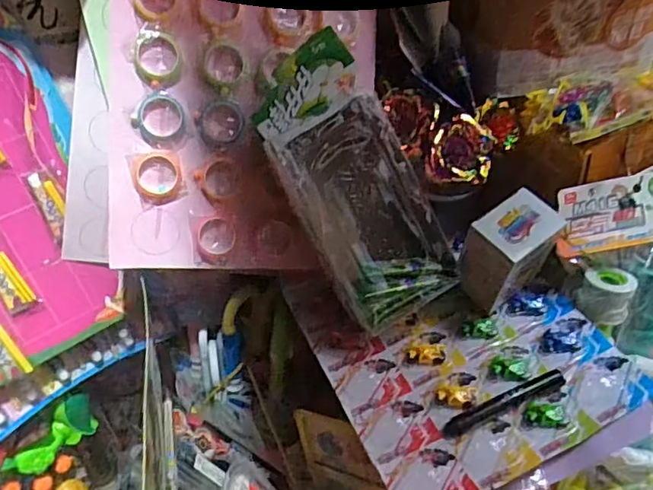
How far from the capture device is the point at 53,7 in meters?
0.601

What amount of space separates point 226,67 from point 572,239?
415mm

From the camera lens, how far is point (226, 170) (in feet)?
2.028

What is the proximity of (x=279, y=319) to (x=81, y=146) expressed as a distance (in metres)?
0.315

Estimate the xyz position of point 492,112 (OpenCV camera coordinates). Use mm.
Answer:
(188, -150, 645)

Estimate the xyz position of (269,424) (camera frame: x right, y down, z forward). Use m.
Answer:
(-0.075, 0.234, 0.737)

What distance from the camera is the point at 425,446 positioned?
55.2 centimetres

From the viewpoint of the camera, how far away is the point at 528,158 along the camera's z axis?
711mm

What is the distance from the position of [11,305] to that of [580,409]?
0.610 metres

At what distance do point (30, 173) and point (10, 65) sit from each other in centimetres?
11.2

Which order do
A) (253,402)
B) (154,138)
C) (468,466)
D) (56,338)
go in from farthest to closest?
(253,402) → (56,338) → (154,138) → (468,466)

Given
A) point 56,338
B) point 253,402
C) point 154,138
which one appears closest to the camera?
point 154,138

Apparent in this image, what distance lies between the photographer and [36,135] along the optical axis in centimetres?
61.0

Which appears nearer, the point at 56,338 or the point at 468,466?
the point at 468,466

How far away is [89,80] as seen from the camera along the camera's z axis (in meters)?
0.611

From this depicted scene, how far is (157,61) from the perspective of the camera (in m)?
0.587

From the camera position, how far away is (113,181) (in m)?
0.593

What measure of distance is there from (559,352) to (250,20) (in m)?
0.484

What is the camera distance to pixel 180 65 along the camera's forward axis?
59.3 cm

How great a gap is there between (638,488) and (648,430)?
11.46 inches

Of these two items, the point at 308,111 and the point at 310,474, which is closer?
the point at 308,111

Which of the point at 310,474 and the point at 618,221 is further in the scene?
the point at 310,474

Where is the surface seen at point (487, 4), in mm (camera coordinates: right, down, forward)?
(173, -257, 608)
